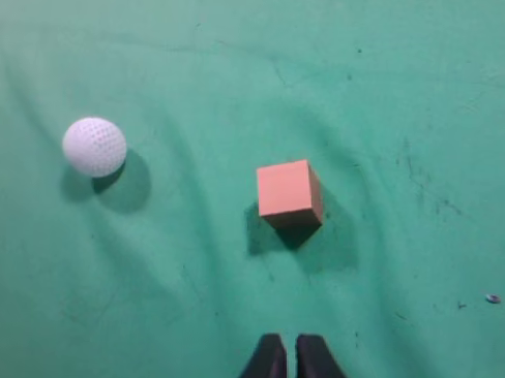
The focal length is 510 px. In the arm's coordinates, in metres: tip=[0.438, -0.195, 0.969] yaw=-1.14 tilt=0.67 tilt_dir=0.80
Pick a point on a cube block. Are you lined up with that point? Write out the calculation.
Cube block: pixel (288, 186)
Spot straight below the gripper: (366, 330)
Offset right in the image ≈ -0.040 m
Offset up in the image ≈ 0.081 m
Image right, in the arm's axes = (cos(yaw), sin(yaw)) = (cos(-1.14), sin(-1.14)) = (0.418, -0.909)
Image up, in the arm's axes = (-sin(yaw), cos(yaw)) = (0.909, 0.418)
Move = offset right · image right + offset up · image up = -0.040 · (0.418, -0.909) + 0.081 · (0.909, 0.418) = (0.057, 0.070) m
Target = tip + move = (0.438, -0.195) + (0.057, 0.070) = (0.495, -0.125) m
Length of the move = √(0.057² + 0.070²) = 0.090 m
Lined up (within 0.02 m)? 0.090 ≥ 0.02, so no
